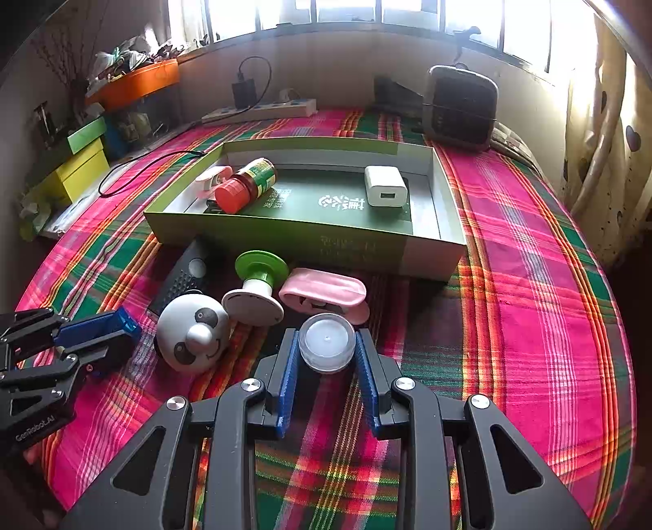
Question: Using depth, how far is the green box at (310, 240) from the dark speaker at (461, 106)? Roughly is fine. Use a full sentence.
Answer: As the crow flies, the green box at (310, 240) to the dark speaker at (461, 106) is 13 inches.

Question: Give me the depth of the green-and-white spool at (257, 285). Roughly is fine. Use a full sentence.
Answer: Along the camera's viewing axis, the green-and-white spool at (257, 285) is 5 inches out.

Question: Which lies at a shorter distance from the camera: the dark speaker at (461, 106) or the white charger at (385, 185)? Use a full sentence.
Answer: Between the dark speaker at (461, 106) and the white charger at (385, 185), the one that comes first in depth is the white charger.

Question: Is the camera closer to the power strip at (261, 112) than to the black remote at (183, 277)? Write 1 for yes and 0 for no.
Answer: 0

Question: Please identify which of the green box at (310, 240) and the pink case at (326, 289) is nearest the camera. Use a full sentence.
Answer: In this photo, of the green box at (310, 240) and the pink case at (326, 289), the one closer to the camera is the pink case.

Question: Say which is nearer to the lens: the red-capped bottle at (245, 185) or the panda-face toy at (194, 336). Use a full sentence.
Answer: Depth-wise, of the red-capped bottle at (245, 185) and the panda-face toy at (194, 336), the nearer is the panda-face toy.

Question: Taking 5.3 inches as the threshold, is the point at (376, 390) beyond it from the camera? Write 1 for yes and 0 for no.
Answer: 0

